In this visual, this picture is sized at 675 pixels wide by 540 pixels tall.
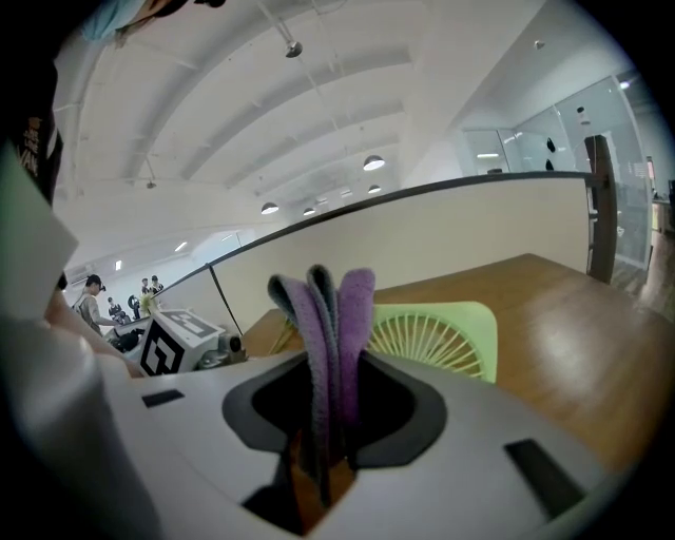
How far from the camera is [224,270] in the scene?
62.8cm

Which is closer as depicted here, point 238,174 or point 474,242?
point 474,242

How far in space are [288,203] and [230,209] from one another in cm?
208.6

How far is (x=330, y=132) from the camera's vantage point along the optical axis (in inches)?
123.42

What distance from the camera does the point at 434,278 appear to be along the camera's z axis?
0.441m

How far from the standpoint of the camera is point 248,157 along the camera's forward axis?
10.297 ft

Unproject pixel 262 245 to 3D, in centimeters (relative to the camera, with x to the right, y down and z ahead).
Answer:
(-28.2, -9.1, 54.7)

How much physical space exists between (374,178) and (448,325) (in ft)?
18.835

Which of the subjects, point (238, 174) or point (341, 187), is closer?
point (238, 174)

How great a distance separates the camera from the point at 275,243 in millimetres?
531

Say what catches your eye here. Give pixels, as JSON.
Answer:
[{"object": "folded purple cloth", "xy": [331, 316]}]

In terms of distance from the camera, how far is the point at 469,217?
0.379 metres

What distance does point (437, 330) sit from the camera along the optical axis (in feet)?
0.347

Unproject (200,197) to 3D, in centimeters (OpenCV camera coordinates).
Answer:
(-356.6, -187.0, 312.9)

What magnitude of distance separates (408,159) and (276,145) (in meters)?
3.534

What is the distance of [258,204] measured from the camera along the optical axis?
5.096 m

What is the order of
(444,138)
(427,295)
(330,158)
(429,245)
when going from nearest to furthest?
(427,295) → (429,245) → (444,138) → (330,158)

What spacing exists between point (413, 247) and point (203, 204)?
5052 mm
